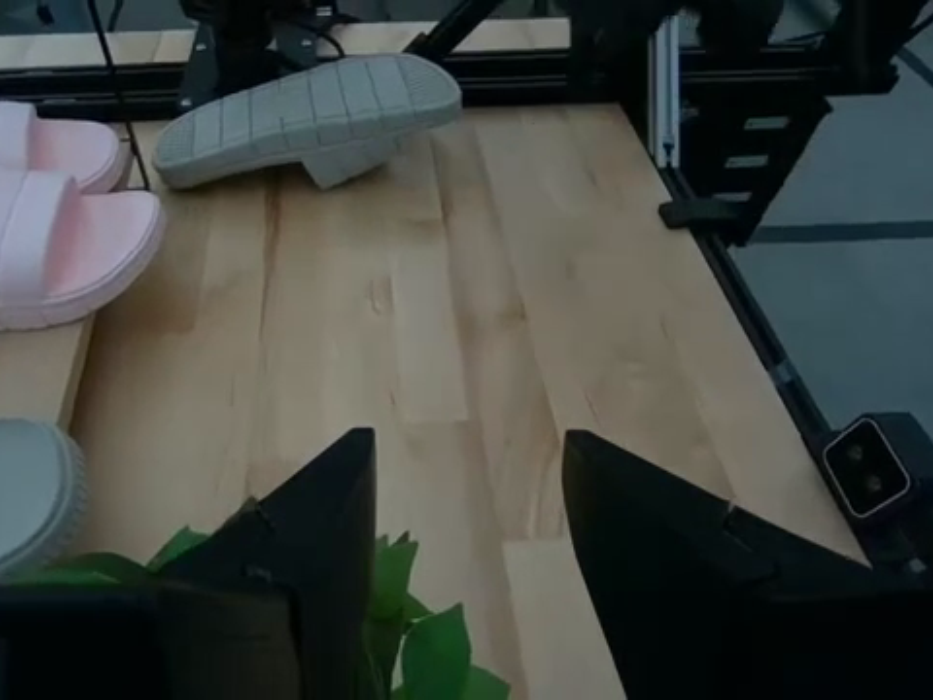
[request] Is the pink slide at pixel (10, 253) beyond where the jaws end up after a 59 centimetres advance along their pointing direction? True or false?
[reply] False.
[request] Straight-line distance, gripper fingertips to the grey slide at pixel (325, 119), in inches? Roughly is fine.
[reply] 17 inches.
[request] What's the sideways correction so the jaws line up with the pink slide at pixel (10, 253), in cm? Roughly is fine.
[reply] Left: 24 centimetres.
